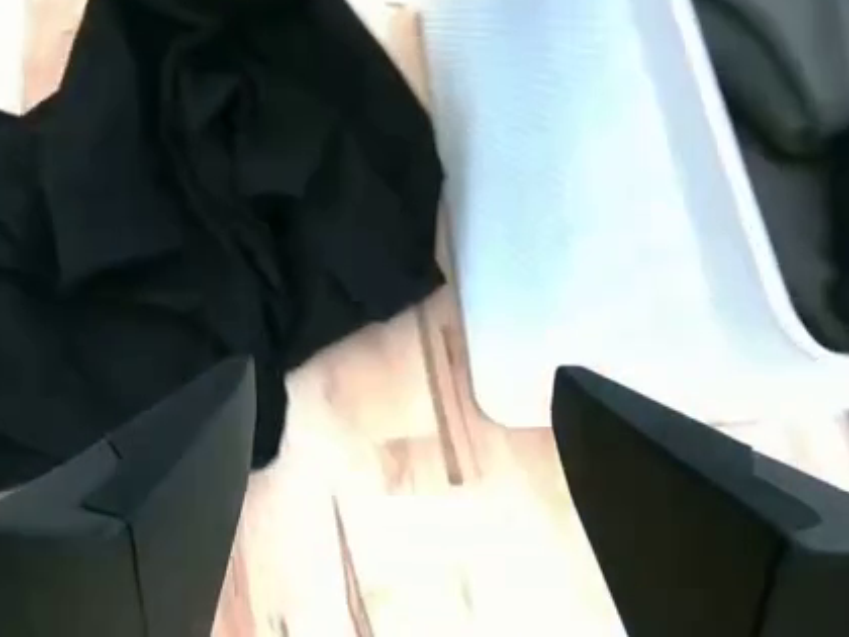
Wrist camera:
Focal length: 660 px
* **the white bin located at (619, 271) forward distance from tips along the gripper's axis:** 156 mm
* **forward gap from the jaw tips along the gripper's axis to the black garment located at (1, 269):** 174 mm
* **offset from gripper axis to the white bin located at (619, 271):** right 102 mm, down 36 mm
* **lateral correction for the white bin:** right
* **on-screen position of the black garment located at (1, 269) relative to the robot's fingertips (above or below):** above
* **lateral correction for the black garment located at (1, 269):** left
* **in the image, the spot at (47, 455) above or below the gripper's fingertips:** below
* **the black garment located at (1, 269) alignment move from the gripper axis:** left 162 mm, down 42 mm
